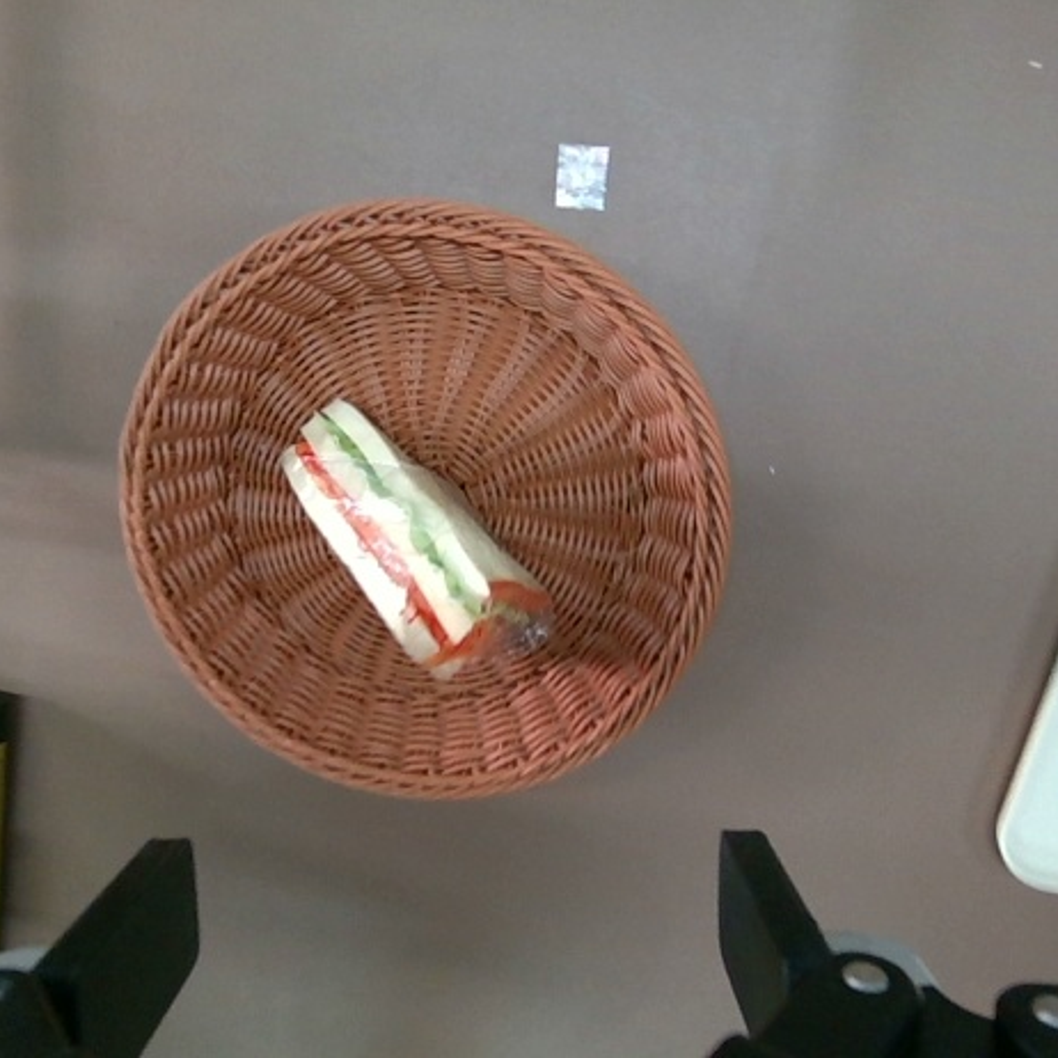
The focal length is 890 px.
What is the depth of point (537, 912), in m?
0.541
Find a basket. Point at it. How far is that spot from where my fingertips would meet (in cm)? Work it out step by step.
Where the fingertips would meet: pixel (451, 806), depth ≈ 16.3 cm
Basket: pixel (239, 303), depth ≈ 40.4 cm
Forward = object depth − fingertip depth = 40.4 − 16.3 = 24.1 cm
Right of the fingertips ≈ -11.5 cm
Down from the fingertips ≈ -15.2 cm
Straight-line distance = √(forward² + right² + down²) = √(24.1² + (-11.5)² + (-15.2)²) = 30.7 cm
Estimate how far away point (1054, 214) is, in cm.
42.2
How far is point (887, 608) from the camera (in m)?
0.476
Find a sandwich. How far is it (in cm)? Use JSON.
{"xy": [413, 543], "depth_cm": 38.8}
